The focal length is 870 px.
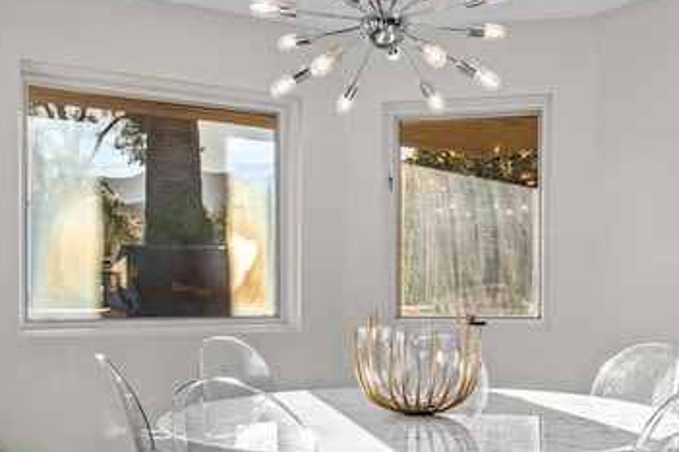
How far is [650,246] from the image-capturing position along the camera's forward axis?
384 centimetres

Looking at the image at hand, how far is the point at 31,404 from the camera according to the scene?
3502 millimetres

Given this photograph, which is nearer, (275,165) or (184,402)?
(184,402)

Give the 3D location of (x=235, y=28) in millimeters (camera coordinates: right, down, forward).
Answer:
(-488, -918, 4121)

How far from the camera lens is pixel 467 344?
2.31m

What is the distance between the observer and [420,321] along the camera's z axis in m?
4.32

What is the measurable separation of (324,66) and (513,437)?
1200mm

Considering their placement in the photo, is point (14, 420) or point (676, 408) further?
point (14, 420)

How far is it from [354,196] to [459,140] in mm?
596

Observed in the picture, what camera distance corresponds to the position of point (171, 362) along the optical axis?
3.84 m

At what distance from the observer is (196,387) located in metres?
2.06

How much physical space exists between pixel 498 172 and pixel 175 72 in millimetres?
1633

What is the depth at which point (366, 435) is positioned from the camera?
2.08 m

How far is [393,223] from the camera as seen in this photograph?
4391 mm

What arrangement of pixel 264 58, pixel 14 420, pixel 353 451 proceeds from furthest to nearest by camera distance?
1. pixel 264 58
2. pixel 14 420
3. pixel 353 451

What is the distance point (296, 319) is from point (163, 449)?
93 centimetres

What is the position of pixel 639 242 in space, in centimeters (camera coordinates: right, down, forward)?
(134, 8, 390)

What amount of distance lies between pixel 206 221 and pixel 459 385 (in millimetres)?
2090

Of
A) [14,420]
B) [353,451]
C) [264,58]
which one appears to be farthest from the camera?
[264,58]

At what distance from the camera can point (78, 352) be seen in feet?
11.9

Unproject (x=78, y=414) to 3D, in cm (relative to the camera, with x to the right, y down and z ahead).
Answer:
(-111, 80, 360)

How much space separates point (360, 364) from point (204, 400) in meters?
0.45
